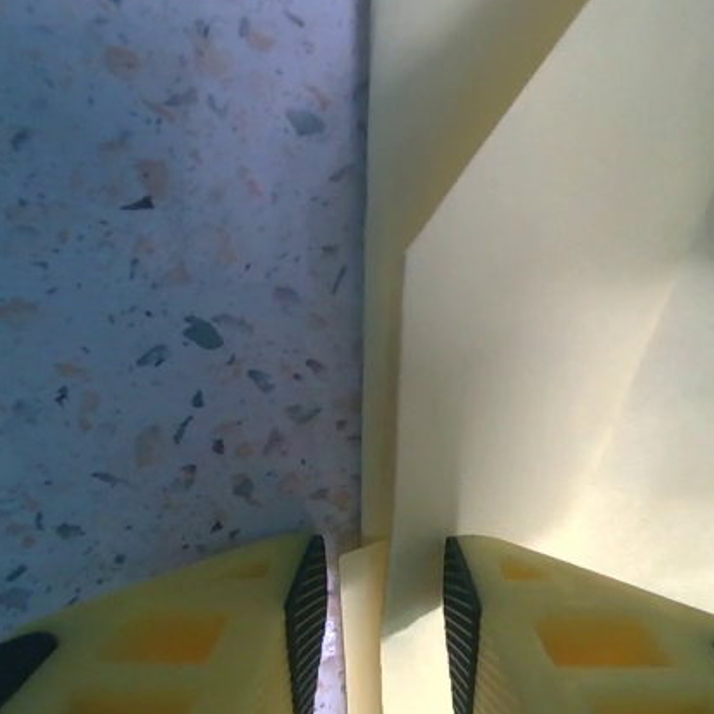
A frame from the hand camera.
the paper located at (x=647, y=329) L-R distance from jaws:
0.041 meters to the right
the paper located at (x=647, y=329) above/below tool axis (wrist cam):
0.024 meters up
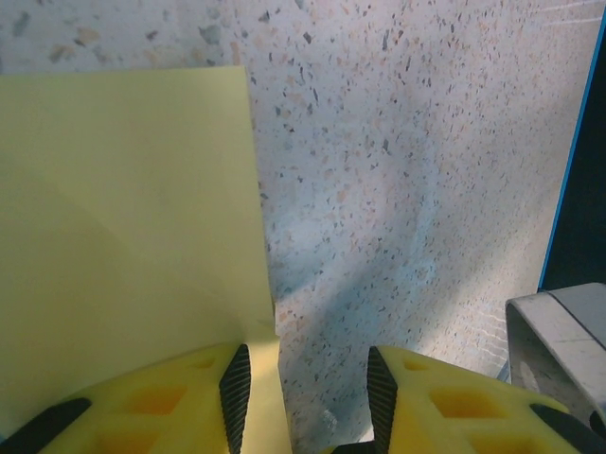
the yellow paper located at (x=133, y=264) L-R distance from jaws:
0.033 meters to the left
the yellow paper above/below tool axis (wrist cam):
0.035 meters up
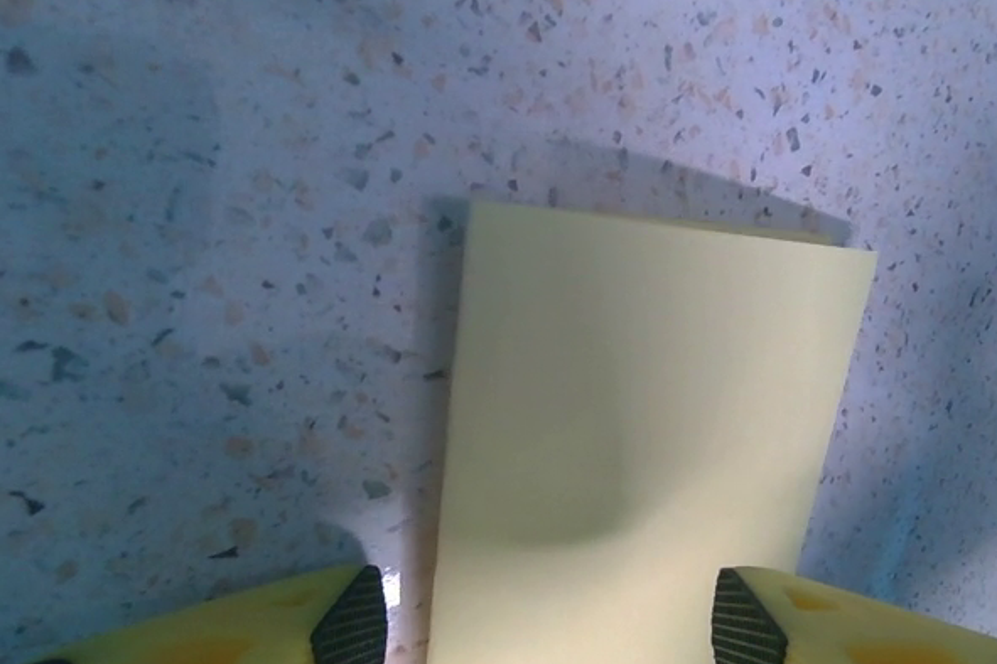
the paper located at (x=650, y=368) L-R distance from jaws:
0.017 meters to the right
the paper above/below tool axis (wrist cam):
0.020 meters up
